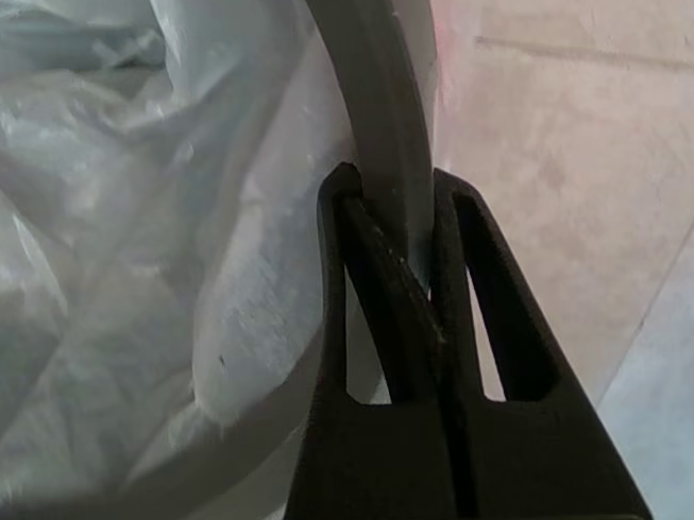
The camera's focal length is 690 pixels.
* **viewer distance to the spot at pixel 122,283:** 20.7 cm
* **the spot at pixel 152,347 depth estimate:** 19.6 cm
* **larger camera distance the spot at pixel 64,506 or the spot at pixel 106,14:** The spot at pixel 106,14
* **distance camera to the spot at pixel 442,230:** 10.8 cm
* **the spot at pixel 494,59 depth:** 40.7 cm
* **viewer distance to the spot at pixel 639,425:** 65.4 cm
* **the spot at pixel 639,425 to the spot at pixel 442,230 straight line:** 62.7 cm
